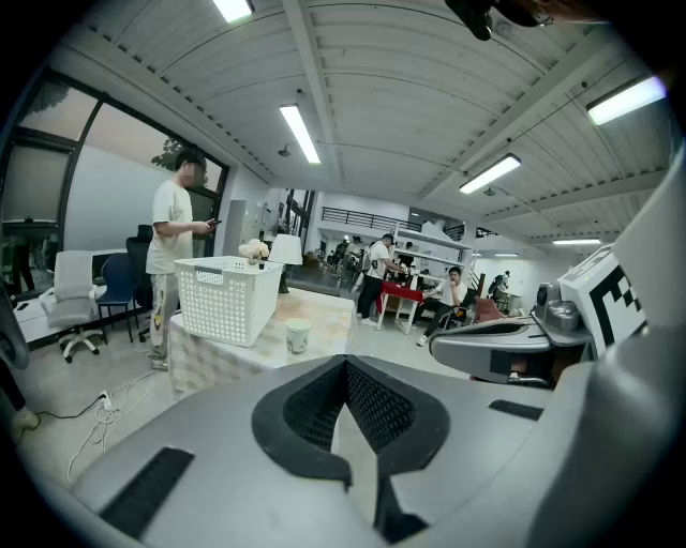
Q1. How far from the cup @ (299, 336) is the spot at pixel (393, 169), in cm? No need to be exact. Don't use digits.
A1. Three hundred thirty-two centimetres.

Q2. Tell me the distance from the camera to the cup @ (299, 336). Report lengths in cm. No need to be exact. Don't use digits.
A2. Thirty-nine centimetres.

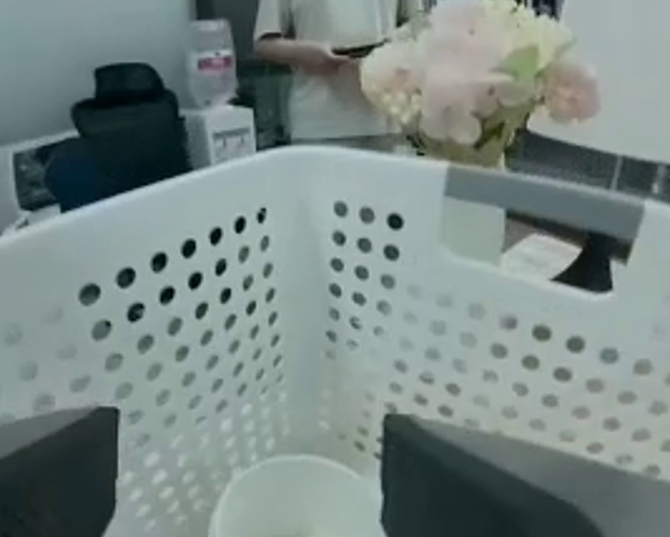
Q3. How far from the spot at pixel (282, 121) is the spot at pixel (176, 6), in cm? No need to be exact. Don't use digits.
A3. One hundred twenty centimetres.

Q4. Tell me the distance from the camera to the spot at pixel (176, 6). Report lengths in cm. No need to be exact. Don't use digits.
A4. One hundred ninety-five centimetres.

